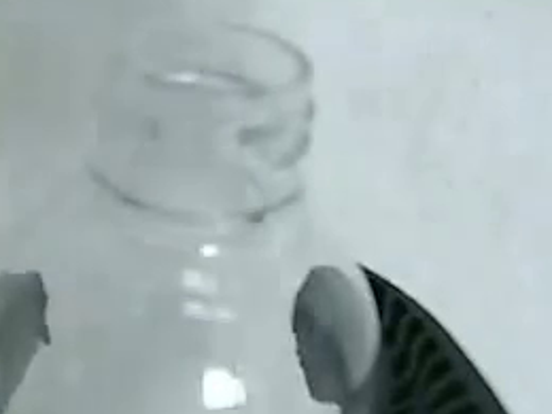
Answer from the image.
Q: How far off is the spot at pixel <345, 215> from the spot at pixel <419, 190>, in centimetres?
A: 1.2 centimetres
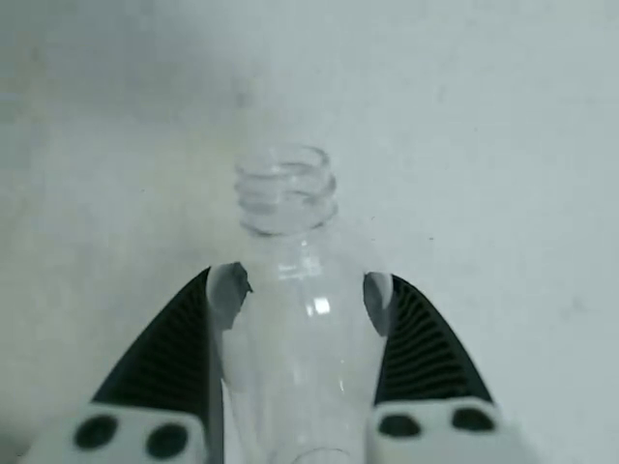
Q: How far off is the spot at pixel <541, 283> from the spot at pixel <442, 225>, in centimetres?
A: 5.7 centimetres
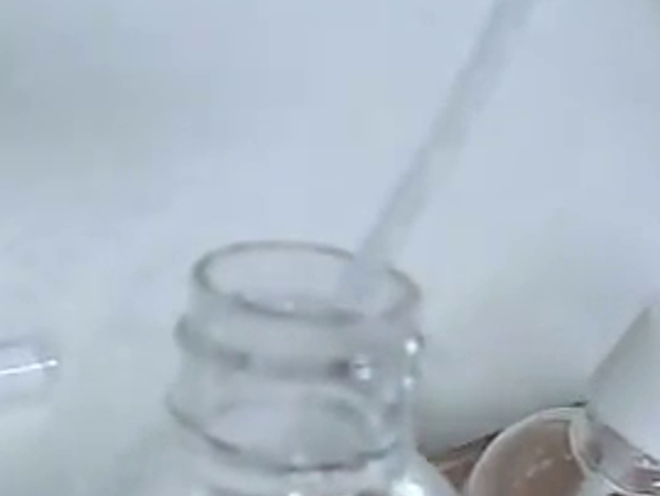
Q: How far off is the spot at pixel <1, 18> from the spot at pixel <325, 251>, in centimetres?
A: 17.0 centimetres
